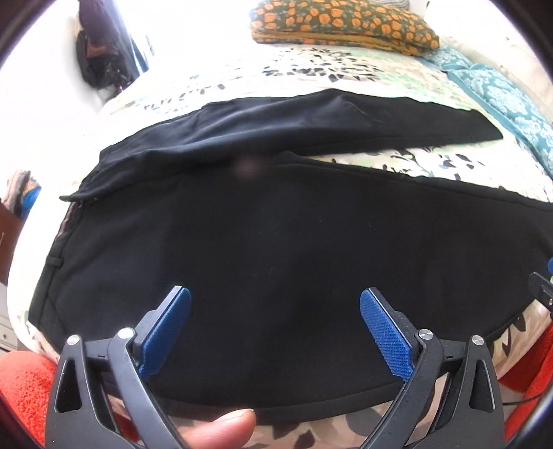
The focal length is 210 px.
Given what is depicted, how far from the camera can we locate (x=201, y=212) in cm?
16.4

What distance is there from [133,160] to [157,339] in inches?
7.91

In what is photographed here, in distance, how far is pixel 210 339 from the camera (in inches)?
4.54

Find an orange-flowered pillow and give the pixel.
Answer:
[342,24]

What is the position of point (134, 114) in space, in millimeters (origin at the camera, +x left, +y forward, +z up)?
(344, 389, 283)

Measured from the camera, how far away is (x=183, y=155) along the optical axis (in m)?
0.186

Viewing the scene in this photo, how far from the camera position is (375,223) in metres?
0.148

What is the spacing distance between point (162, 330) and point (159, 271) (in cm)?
7.7

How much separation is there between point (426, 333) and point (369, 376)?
5.9 centimetres

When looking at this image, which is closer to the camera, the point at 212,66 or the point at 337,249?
the point at 337,249

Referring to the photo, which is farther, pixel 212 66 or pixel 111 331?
pixel 212 66

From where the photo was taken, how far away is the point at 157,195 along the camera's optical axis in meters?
0.178

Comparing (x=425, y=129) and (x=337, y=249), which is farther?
(x=425, y=129)

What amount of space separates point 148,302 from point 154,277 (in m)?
0.020

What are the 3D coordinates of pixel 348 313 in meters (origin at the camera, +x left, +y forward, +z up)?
(-0.046, 0.119, -0.053)

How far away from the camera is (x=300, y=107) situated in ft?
0.895

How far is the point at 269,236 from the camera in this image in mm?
148

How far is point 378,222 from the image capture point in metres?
0.149
